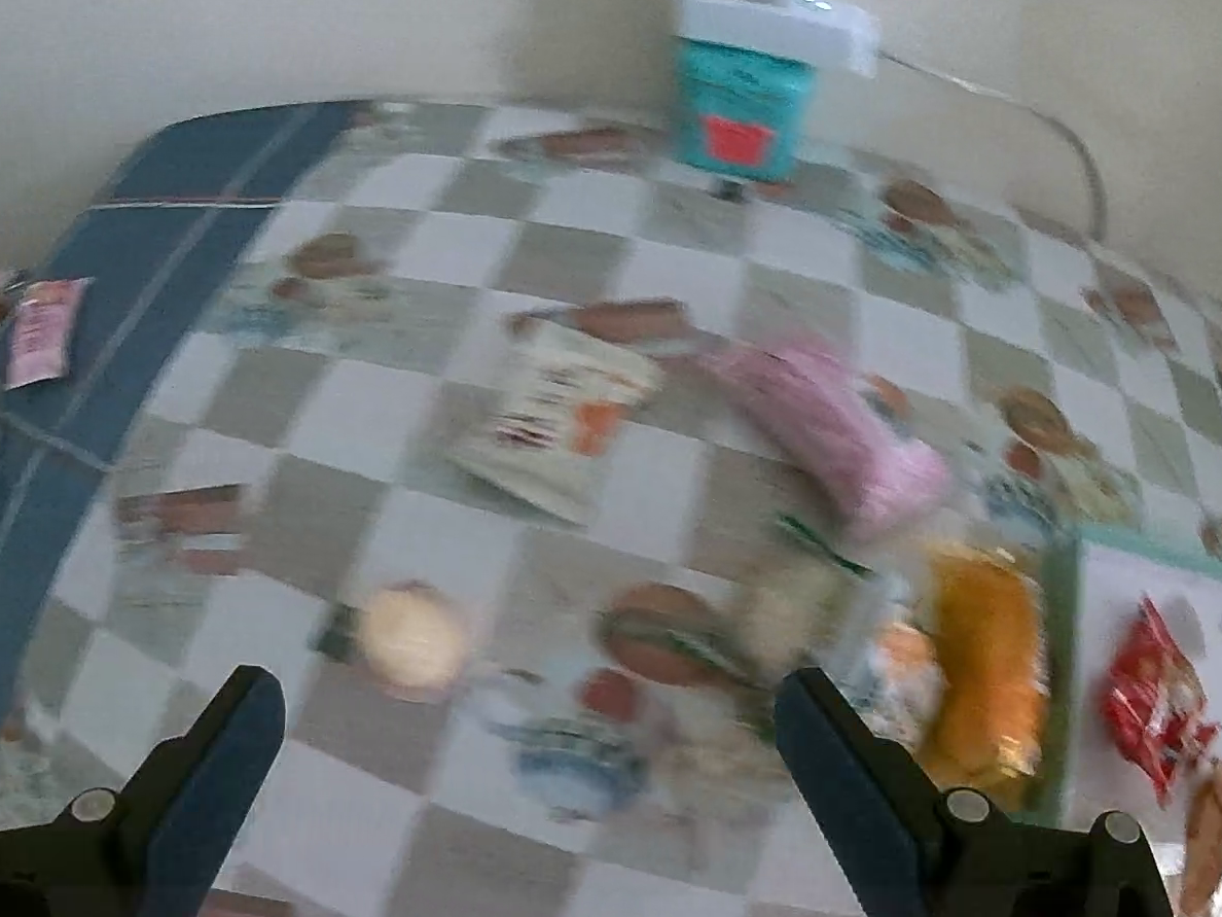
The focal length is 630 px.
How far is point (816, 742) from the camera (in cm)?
8.9
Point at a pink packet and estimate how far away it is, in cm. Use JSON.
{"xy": [39, 350], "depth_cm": 34.2}
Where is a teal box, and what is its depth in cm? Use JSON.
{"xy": [742, 109], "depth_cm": 30.4}
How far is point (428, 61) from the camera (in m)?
0.41
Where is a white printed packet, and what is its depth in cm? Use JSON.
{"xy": [570, 392], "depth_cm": 27.5}
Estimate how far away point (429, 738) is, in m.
0.24
